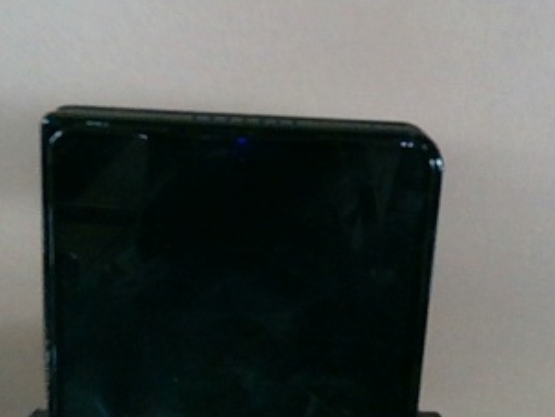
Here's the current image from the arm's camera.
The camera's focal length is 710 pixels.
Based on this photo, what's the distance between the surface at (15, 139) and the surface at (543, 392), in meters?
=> Around 0.239 m, point to point.
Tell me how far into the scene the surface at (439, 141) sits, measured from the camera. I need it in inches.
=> 10.5 in, roughly.
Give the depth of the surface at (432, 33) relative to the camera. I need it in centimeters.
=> It's 25.3 cm away.
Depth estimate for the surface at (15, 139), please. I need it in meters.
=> I'd say 0.237 m.
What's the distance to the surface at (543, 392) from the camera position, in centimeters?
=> Maybe 30.8 cm.
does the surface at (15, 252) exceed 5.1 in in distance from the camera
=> yep
